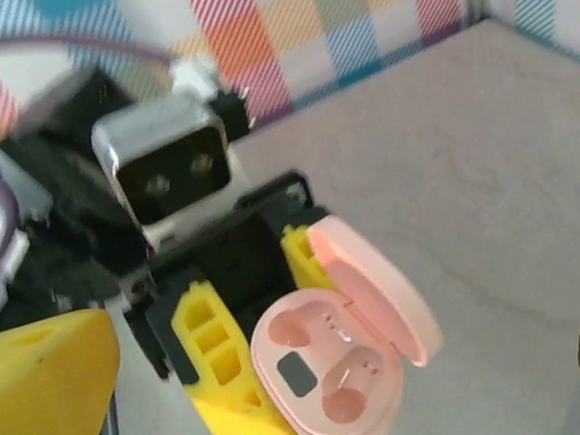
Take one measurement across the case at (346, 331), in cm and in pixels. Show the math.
Real size: about 5.7 cm
Edge pixels: (291, 422), (389, 263)
Size in pixels = sqrt((389 - 291)^2 + (422 - 263)^2) = 187 px
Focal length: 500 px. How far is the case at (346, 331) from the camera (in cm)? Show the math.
Distance = focal length * real size / size in pixels = 500 * 5.7 / 187 = 15.2 cm
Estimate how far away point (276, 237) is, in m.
0.211
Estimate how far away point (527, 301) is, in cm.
46.5
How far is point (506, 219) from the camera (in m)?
0.541
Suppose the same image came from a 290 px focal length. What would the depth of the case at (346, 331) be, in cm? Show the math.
Distance = focal length * real size / size in pixels = 290 * 5.7 / 187 = 8.8 cm
